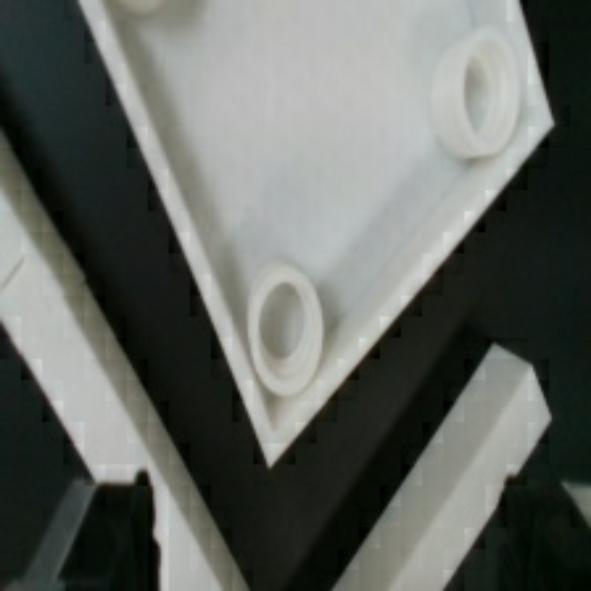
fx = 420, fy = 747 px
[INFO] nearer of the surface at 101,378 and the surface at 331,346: the surface at 101,378
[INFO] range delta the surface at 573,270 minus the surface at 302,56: 4.2 cm
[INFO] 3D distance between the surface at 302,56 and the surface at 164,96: 6.4 cm
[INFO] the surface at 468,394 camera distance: 22.9 cm
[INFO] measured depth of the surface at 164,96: 18.7 cm
